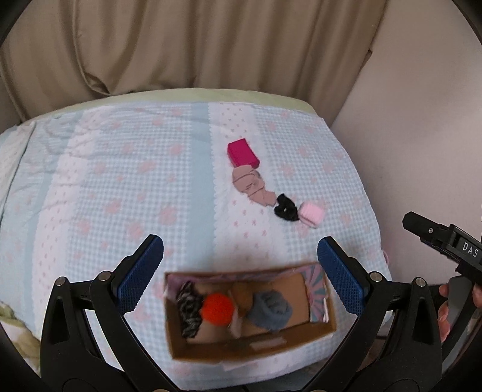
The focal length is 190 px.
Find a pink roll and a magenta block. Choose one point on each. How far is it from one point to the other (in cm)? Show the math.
Pink roll: at (312, 214), depth ≈ 45.8 cm
Magenta block: at (242, 154), depth ≈ 53.1 cm
Gap in the image plane ≈ 24.6 cm
Depth gap = 53.1 − 45.8 = 7.3 cm
Straight-line distance = √(gap in the image plane² + depth gap²) = √(24.6² + 7.3²) = 25.7 cm
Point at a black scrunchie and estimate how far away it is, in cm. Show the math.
Location: (285, 208)
Edge pixels: (276, 202), (298, 220)
Apparent size = √((298 − 276)² + (220 − 202)²) = 28 px
Actual size ≈ 7.8 cm
Depth = focal length × actual size ÷ apparent size = 190 × 7.8 ÷ 28 = 52.9 cm
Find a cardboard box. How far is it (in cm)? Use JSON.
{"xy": [328, 329], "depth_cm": 25.9}
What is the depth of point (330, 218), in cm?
50.5
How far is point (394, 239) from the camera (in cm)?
54.2
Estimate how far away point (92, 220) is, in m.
0.375
